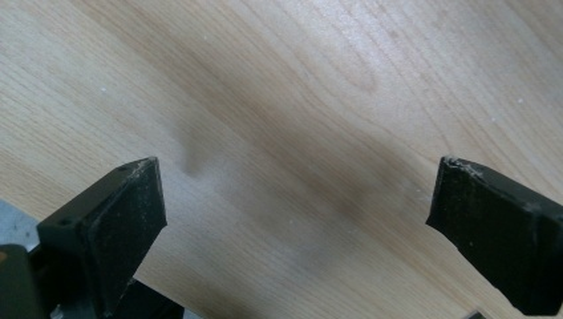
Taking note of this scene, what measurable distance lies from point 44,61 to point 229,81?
0.207 feet

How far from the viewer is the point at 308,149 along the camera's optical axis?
0.108 metres

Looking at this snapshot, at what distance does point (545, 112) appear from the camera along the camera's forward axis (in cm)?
10.4

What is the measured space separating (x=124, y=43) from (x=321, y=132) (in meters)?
0.074

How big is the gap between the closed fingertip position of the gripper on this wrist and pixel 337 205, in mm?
18

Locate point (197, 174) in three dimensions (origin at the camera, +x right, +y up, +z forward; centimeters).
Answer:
(-3.2, -0.6, 11.0)

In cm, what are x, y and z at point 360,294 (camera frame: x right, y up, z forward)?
(3.5, -6.0, 12.7)

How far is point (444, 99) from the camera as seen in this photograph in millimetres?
102

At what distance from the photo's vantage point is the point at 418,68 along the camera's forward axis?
0.325 ft

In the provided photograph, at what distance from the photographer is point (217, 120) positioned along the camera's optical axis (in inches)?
4.10

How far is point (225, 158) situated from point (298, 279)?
6.2cm

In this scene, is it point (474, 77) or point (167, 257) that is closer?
point (474, 77)

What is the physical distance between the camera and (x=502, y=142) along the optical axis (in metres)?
0.107

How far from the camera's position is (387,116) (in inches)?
4.10

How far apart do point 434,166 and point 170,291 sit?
4.80 inches

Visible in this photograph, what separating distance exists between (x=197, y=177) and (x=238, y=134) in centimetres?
2.3

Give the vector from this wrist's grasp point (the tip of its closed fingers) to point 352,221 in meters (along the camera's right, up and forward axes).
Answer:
(0.020, -0.019, 0.004)

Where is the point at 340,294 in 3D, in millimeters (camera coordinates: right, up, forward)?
(26, -60, 127)

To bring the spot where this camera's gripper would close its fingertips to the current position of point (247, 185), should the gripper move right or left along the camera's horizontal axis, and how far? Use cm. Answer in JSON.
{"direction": "left", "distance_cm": 2.2}

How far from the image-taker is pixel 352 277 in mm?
124

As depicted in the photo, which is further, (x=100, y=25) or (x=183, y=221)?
(x=183, y=221)

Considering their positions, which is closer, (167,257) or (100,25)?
(100,25)

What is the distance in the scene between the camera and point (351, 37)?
9.6cm

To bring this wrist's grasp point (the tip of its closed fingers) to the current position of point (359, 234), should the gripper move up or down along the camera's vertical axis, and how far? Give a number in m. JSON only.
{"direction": "down", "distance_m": 0.024}

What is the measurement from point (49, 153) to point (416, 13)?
140 millimetres
